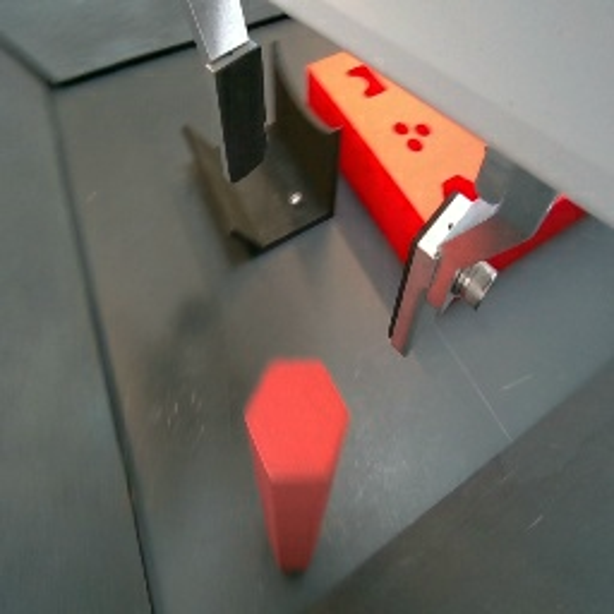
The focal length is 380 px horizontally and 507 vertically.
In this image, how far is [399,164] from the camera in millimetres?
324

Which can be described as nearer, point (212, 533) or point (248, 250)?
point (212, 533)

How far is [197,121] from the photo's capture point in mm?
427

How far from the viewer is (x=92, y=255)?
0.340 meters

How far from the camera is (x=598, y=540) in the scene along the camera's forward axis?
18.2 cm

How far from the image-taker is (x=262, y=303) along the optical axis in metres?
0.319

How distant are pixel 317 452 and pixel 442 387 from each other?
0.672 ft

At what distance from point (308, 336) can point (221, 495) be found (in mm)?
111

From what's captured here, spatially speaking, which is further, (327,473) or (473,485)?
(473,485)

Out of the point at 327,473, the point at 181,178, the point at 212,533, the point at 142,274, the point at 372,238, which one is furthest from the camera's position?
the point at 181,178

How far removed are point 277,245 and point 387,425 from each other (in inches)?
6.13

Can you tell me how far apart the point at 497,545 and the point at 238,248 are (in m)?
0.258

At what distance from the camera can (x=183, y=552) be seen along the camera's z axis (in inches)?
9.29

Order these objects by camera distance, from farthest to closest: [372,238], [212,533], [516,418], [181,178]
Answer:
[181,178], [372,238], [516,418], [212,533]

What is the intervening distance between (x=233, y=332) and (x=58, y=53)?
0.366 meters

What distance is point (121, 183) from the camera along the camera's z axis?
0.381m

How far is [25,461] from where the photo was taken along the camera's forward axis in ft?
0.689

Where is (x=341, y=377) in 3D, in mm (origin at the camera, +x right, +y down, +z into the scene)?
(32, 41, 290)

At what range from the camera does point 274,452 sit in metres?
0.112

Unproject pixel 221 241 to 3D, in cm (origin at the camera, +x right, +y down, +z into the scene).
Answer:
(-7.3, -4.6, 34.9)

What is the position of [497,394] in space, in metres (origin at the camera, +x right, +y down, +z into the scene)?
(0.152, 0.051, 0.286)

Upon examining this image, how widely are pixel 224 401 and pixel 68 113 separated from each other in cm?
34.0

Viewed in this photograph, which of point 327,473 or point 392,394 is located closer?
point 327,473
